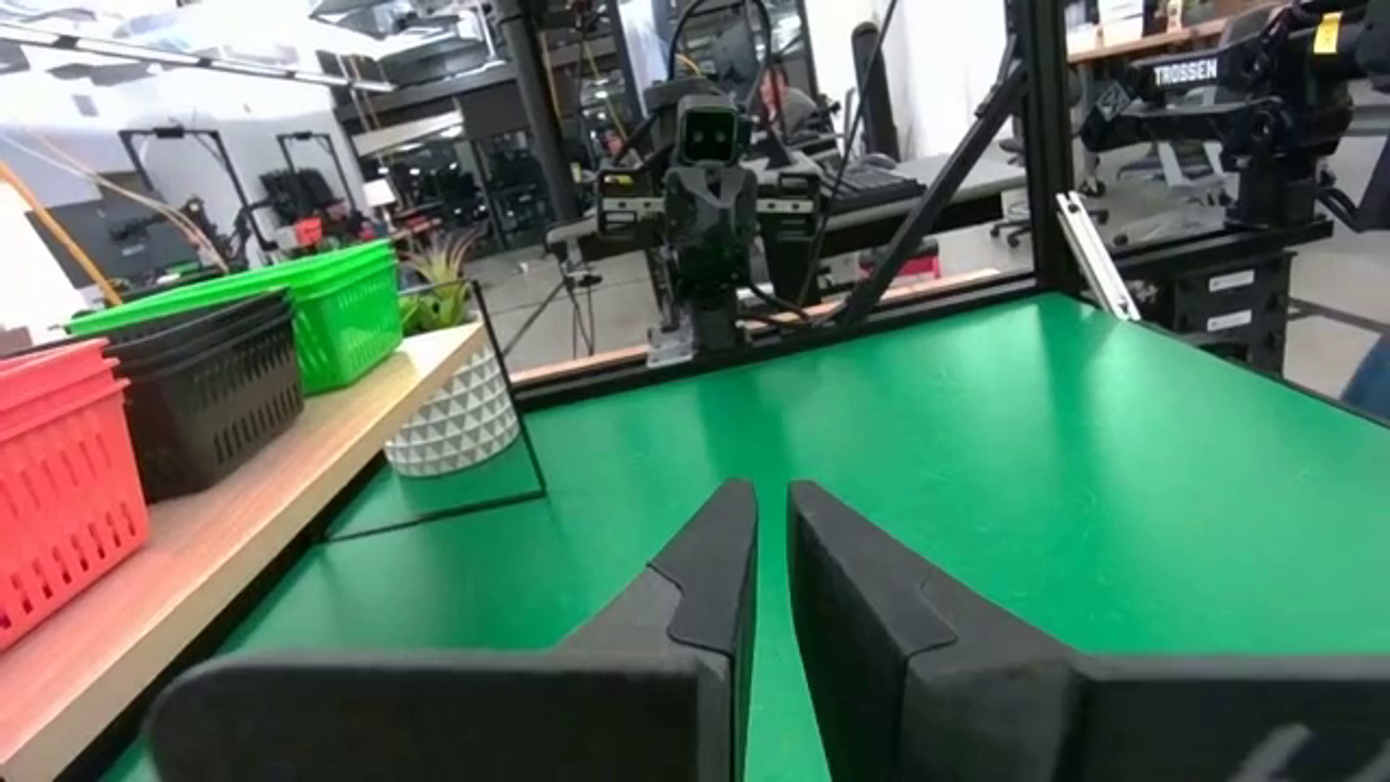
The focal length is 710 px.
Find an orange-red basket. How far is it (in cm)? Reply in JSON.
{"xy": [74, 518], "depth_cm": 22.0}
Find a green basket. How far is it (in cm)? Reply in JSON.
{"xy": [339, 283], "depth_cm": 40.1}
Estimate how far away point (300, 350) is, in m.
0.40
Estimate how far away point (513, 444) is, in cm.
68.8
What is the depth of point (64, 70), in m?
3.71
